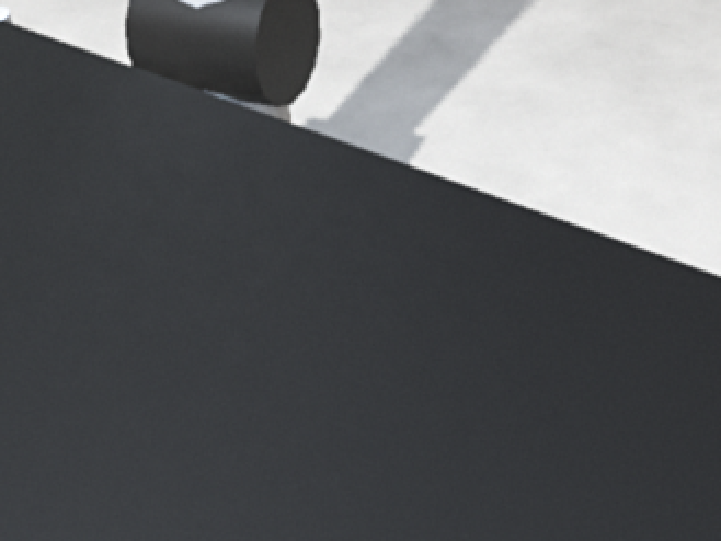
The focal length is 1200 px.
- which is nearer, the spot at pixel 542,292 or the spot at pixel 191,58
- The spot at pixel 542,292.
- How far back from the lens is the spot at pixel 23,64? Measure in m. A rough figure will do.
- 0.42 m.
- Between the spot at pixel 174,539 and the spot at pixel 619,277, which is further from where the shot was taken?
- The spot at pixel 619,277.
- i need the depth for the spot at pixel 101,20
Measure in m. A rough figure will do.
- 0.83 m.
